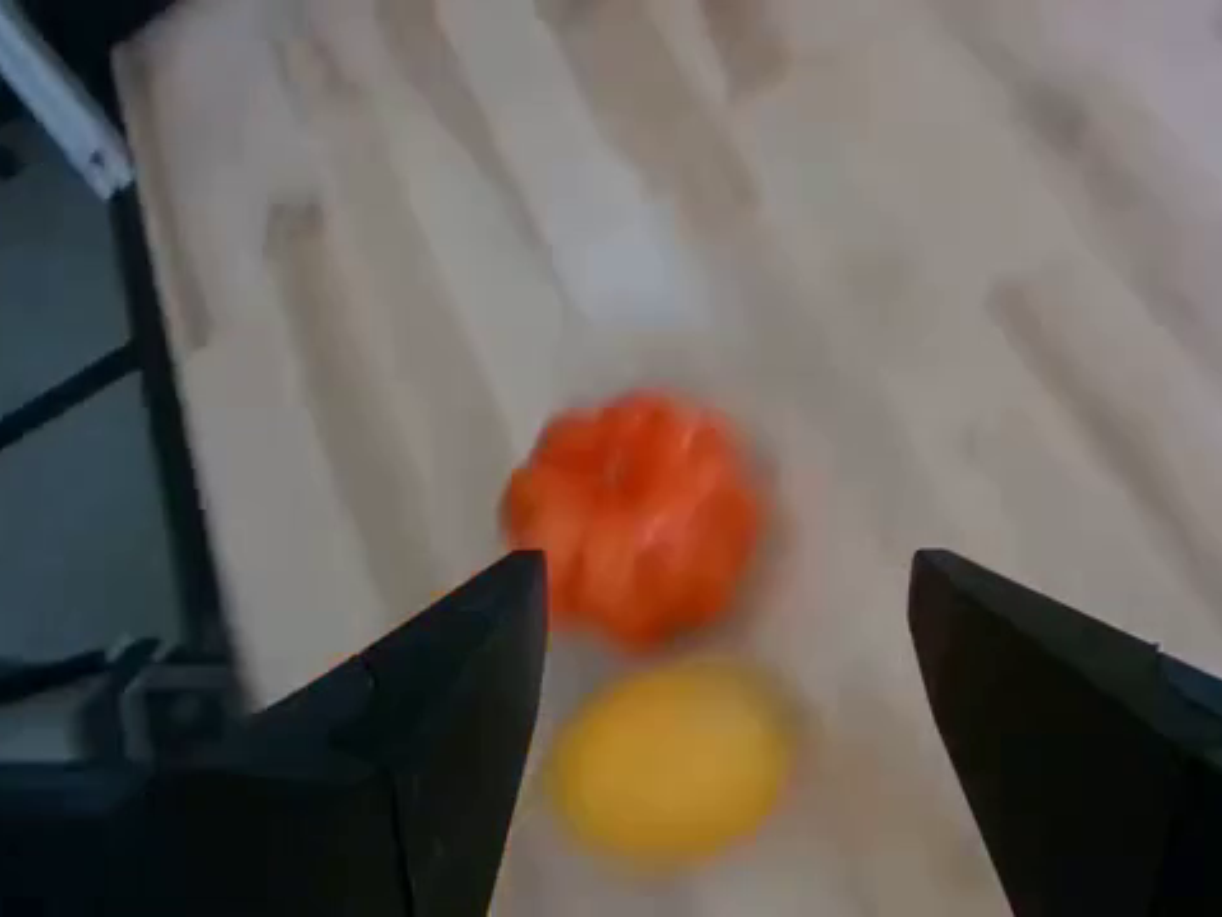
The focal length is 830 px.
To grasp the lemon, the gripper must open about seven centimetres.
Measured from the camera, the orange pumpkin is twenty-four centimetres away.
